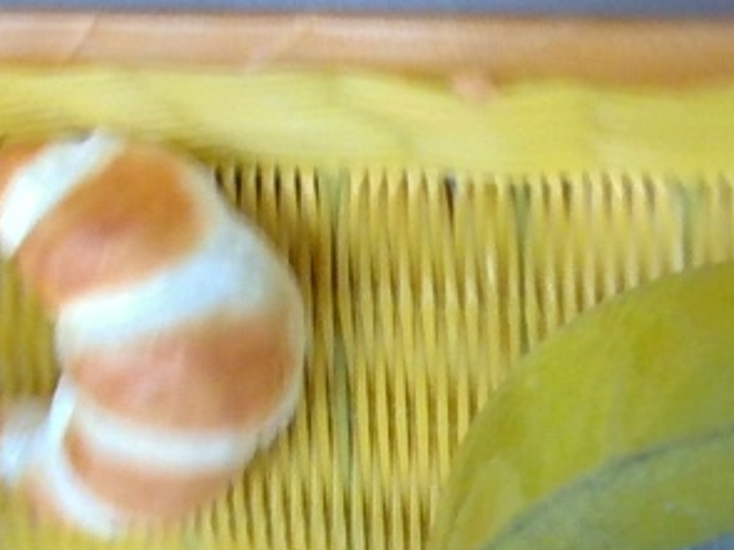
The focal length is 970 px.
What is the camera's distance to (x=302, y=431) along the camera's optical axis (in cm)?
26.6

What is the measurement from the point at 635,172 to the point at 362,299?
0.08m

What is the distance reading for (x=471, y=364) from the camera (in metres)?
0.25

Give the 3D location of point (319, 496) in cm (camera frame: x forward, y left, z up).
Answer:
(27.0, 1.2, -6.1)

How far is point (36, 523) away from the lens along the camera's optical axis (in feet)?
0.93

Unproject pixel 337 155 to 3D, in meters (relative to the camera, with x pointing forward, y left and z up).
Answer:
(0.235, 0.006, 0.028)

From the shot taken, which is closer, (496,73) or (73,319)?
(496,73)

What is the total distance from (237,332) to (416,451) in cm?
7.0

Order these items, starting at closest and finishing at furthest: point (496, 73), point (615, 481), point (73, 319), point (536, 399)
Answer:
point (615, 481), point (536, 399), point (496, 73), point (73, 319)

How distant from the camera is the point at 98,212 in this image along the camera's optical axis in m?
0.22

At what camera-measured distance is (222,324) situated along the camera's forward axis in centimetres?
21.6

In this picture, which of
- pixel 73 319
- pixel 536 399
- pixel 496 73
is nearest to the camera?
pixel 536 399

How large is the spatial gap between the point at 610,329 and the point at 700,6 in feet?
0.39

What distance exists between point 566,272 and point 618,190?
25 mm

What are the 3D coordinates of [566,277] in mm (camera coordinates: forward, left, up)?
(239, -50, -1)

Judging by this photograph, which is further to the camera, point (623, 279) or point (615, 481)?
point (623, 279)

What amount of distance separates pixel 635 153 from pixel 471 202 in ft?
0.15

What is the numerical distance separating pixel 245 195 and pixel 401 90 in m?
0.08

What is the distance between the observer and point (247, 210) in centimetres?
25.3

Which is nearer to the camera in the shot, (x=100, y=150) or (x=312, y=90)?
(x=312, y=90)

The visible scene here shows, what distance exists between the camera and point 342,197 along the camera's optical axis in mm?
249

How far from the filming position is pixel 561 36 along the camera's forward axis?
0.545 ft

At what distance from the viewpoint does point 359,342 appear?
25.6 cm
